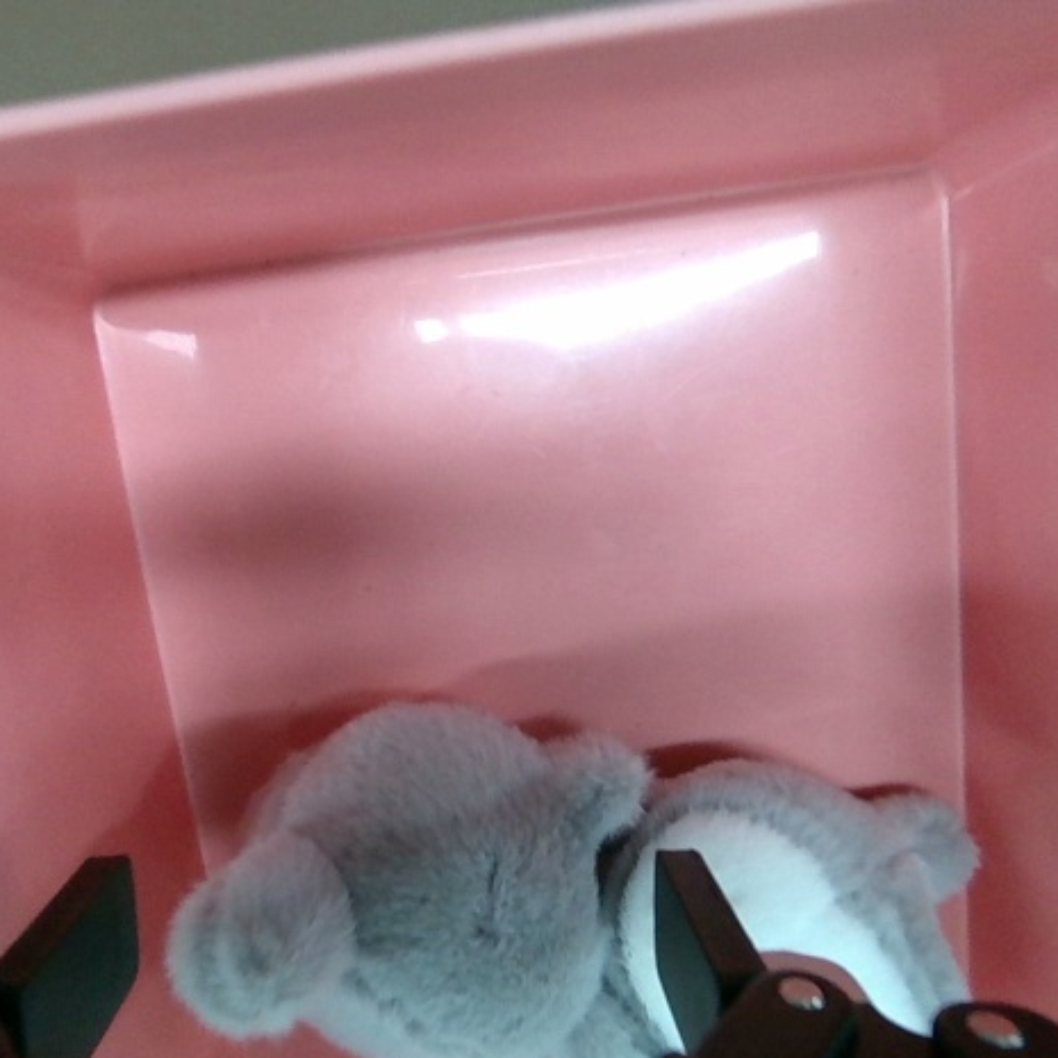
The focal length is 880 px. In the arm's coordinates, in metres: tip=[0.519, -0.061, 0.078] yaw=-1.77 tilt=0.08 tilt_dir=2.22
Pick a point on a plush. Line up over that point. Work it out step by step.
Plush: at (431, 899)
Where the gripper would land: (407, 810)
Offset right in the picture ≈ 0.005 m
Offset up in the picture ≈ -0.016 m
Picture right, in the arm's axes = (cos(yaw), sin(yaw)) = (cos(-1.77), sin(-1.77)) = (-0.198, -0.980)
Picture up, in the arm's axes = (-sin(yaw), cos(yaw)) = (0.980, -0.198)
Move = offset right × picture right + offset up × picture up = 0.005 × (-0.198, -0.980) + (-0.016) × (0.980, -0.198) = (-0.017, -0.002) m
Target = tip + move = (0.519, -0.061) + (-0.017, -0.002) = (0.502, -0.063) m
Length of the move = √((-0.017)² + (-0.002)²) = 0.017 m
Lined up to begin with (within 0.02 m)? 0.017 < 0.02, so yes
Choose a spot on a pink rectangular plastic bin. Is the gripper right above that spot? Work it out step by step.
Pink rectangular plastic bin: at (667, 374)
Where the gripper would land: (407, 810)
Offset right in the picture ≈ 0.063 m
Offset up in the picture ≈ 0.091 m
Picture right, in the arm's axes = (cos(yaw), sin(yaw)) = (cos(-1.77), sin(-1.77)) = (-0.198, -0.980)
Picture up, in the arm's axes = (-sin(yaw), cos(yaw)) = (0.980, -0.198)
Move = offset right × picture right + offset up × picture up = 0.063 × (-0.198, -0.980) + 0.091 × (0.980, -0.198) = (0.077, -0.080) m
Target = tip + move = (0.519, -0.061) + (0.077, -0.080) = (0.596, -0.141) m
Length of the move = √(0.077² + (-0.080)²) = 0.111 m
Lined up (within 0.02 m)? 0.111 ≥ 0.02, so no
